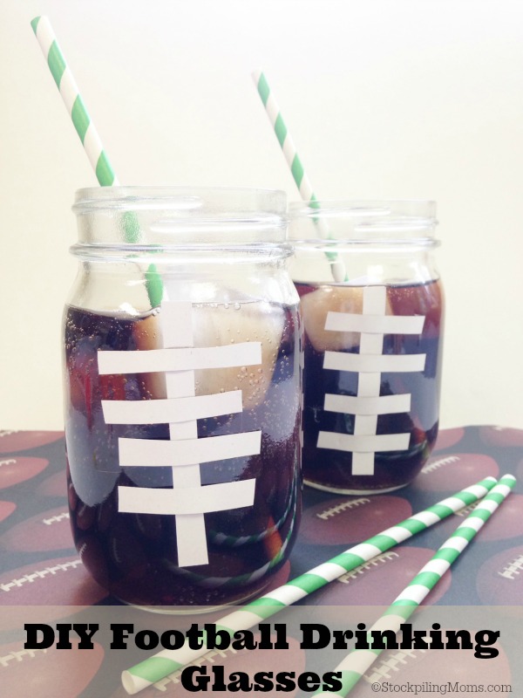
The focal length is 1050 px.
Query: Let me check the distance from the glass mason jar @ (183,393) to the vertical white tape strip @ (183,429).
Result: 1.1 centimetres.
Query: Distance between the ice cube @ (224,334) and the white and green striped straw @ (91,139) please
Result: 7.7 centimetres.
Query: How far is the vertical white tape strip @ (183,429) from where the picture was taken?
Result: 32.1 centimetres.
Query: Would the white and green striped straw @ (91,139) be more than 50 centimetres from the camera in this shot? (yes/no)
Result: No.
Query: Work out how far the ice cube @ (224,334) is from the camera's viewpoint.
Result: 32.3 centimetres.
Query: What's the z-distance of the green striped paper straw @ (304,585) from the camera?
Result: 34.8 centimetres.
